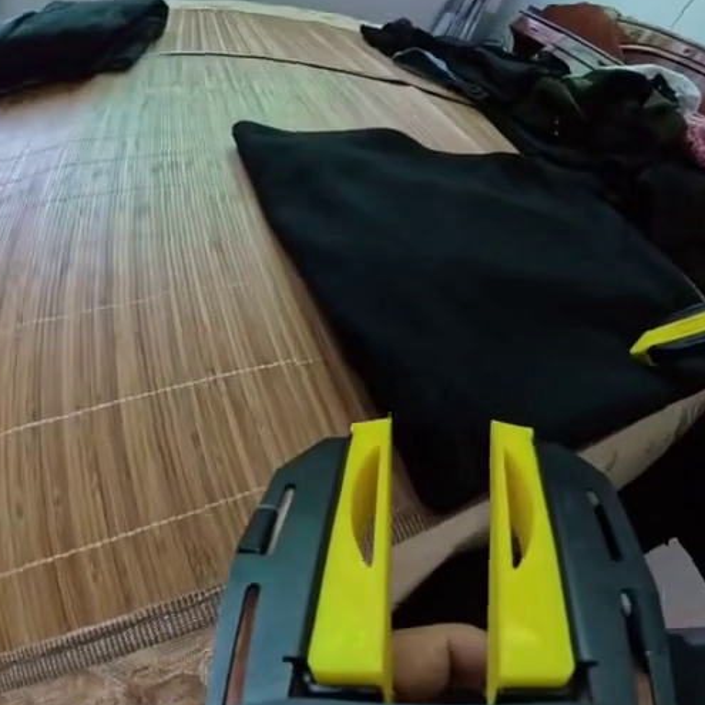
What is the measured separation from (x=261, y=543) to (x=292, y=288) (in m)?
0.223

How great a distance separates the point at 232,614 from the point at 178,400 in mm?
162

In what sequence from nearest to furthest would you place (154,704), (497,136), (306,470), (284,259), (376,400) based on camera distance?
(306,470), (154,704), (376,400), (284,259), (497,136)

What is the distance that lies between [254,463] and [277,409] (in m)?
0.035

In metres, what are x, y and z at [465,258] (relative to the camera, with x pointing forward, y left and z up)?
(0.318, -0.088, 0.079)

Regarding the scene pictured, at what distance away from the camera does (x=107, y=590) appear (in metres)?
0.141

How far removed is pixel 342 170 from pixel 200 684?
1.256 ft

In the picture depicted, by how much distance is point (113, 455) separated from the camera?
0.182 meters

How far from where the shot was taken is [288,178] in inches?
13.11

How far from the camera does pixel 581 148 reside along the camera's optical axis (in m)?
0.723

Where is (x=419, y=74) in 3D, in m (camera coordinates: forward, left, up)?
(0.848, -0.121, 0.668)

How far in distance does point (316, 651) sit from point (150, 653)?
0.435ft

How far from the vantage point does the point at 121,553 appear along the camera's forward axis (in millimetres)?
153

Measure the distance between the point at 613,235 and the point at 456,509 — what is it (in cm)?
52.4

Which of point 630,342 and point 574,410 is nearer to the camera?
point 574,410

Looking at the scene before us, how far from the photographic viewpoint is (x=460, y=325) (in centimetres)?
26.9

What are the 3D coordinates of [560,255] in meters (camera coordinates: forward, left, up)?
(0.392, -0.216, 0.113)

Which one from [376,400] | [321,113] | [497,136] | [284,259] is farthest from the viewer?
[497,136]

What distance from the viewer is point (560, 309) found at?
0.329m

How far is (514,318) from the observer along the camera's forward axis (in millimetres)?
298

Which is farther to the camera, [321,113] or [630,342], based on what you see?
[321,113]

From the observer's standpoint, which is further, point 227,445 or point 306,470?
point 227,445

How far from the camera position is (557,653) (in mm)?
49
